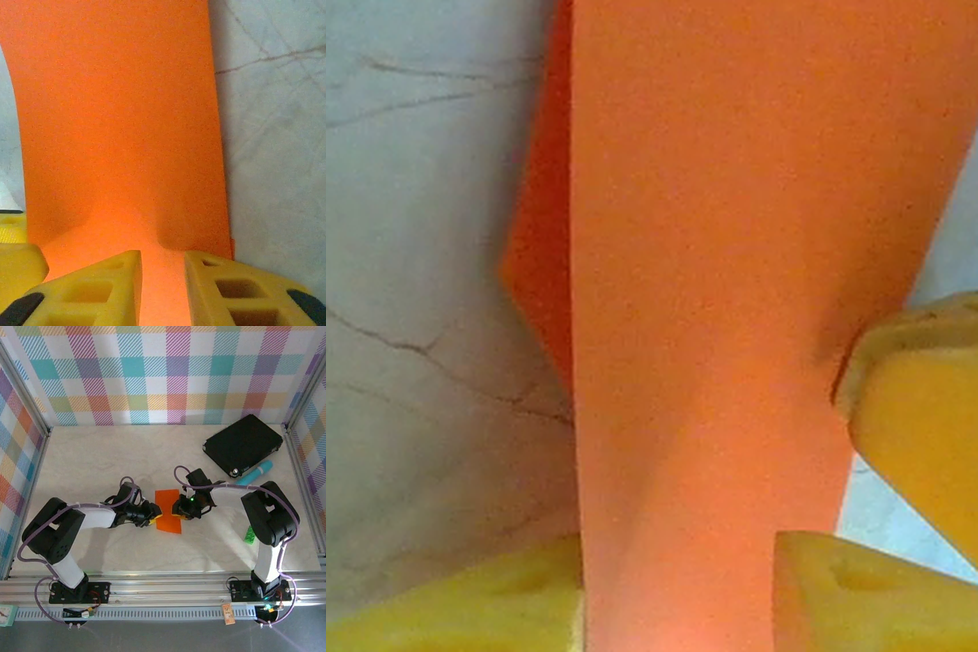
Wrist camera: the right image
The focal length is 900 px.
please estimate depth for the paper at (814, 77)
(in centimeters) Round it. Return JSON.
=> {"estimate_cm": 11}
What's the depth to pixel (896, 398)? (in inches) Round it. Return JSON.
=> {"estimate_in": 5}
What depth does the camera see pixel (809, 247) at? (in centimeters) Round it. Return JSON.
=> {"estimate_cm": 12}
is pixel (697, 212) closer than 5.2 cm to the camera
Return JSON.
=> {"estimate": false}
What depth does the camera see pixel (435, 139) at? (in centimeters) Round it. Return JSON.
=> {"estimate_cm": 7}
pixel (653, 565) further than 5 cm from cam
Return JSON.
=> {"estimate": true}
